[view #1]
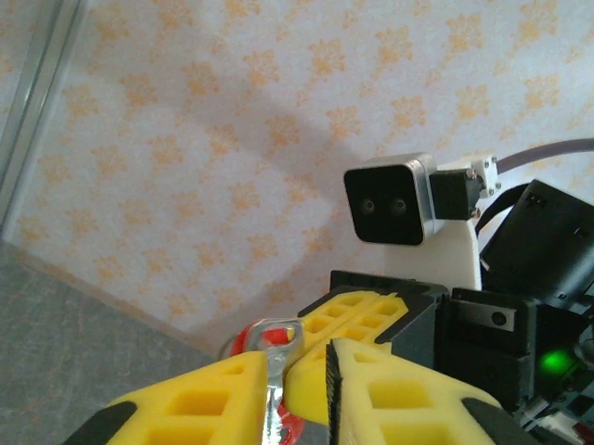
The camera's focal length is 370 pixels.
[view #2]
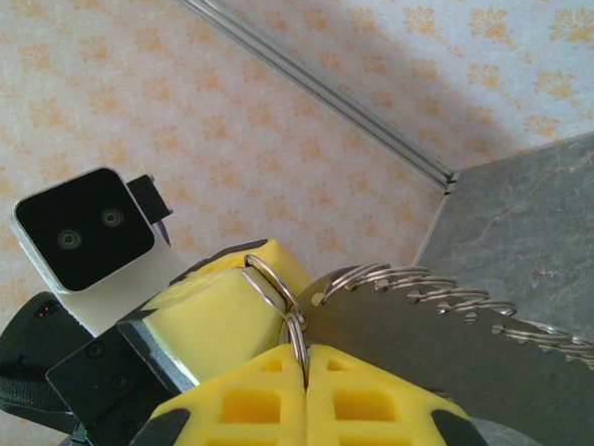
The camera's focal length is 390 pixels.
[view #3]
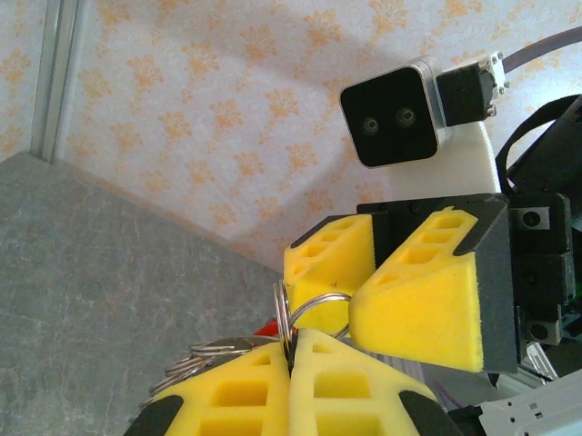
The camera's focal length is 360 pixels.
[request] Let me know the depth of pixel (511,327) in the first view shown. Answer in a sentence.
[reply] Its depth is about 6.0 in.
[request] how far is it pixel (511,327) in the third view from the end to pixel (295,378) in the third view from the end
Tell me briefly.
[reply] Just about 3.8 in.
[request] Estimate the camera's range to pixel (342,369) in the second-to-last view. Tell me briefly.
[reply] Somewhere near 3.1 in.
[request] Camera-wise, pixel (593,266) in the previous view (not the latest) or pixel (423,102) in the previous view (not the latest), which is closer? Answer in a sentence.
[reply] Pixel (593,266) in the previous view (not the latest) sits closer.
